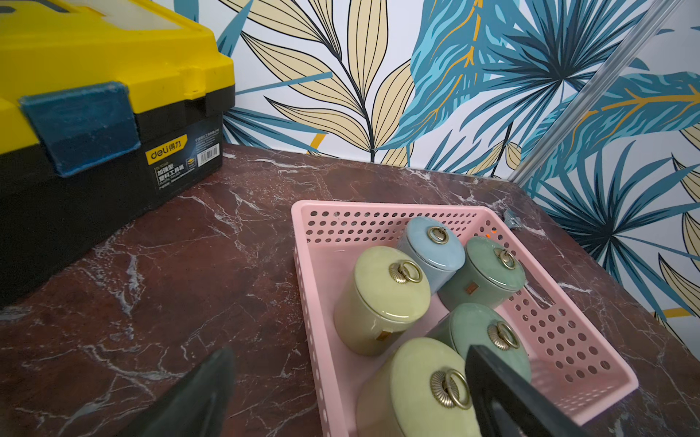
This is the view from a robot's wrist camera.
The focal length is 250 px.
* **nearest to tool tip (the yellow-green canister at [382, 302] vs the pink basket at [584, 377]):** the yellow-green canister
* **sideways alignment to the olive-green tea canister at [472, 325]:** right: 12 centimeters
* **fingertip advance needed to reach the olive-green tea canister at [472, 325]:** 10 centimeters
